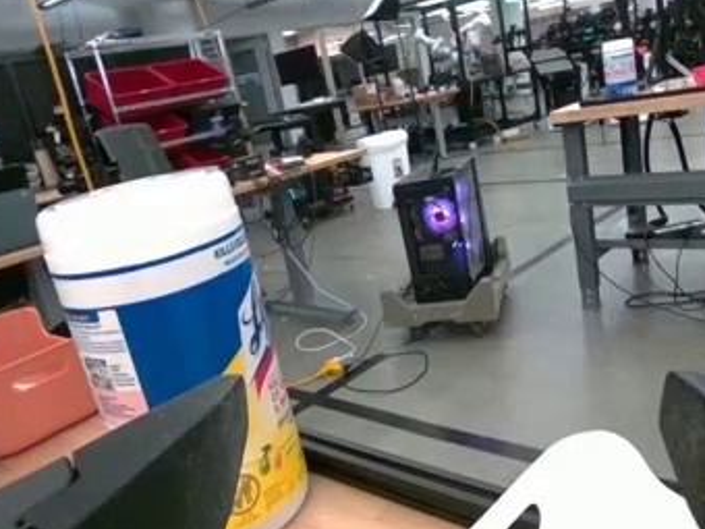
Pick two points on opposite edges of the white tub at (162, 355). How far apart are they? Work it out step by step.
True span ~ 9.6 cm
Edges: (94, 392), (269, 341)
Span in pixels = sqrt((269 - 94)**2 + (392 - 341)**2) = 182 px
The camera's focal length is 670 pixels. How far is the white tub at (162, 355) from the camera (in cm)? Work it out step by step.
Depth = focal length * true span / span in pixels = 670 * 9.6 / 182 = 35.3 cm
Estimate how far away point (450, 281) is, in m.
2.42
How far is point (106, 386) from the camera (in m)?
0.35
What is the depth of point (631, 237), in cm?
227.0
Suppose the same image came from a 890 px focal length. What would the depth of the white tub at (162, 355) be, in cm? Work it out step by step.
Depth = focal length * true span / span in pixels = 890 * 9.6 / 182 = 46.9 cm
